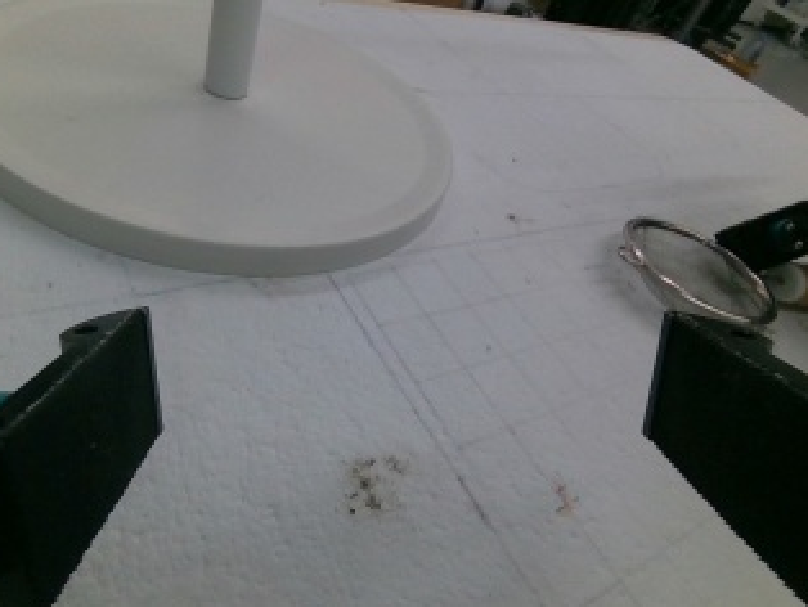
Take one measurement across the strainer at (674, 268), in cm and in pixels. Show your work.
Physical size: about 7.3 cm
Edges: (621, 246), (770, 310)
Size in the image = sqrt((770 - 621)^2 + (310 - 246)^2) = 162 px
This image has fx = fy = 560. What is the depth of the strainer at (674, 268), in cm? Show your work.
Distance from the camera = focal length * physical size / size in the image = 560 * 7.3 / 162 = 25.2 cm
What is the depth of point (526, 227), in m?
0.255
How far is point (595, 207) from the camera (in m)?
0.289
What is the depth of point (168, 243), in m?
0.174
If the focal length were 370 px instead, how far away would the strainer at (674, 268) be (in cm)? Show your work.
Distance from the camera = focal length * physical size / size in the image = 370 * 7.3 / 162 = 16.7 cm
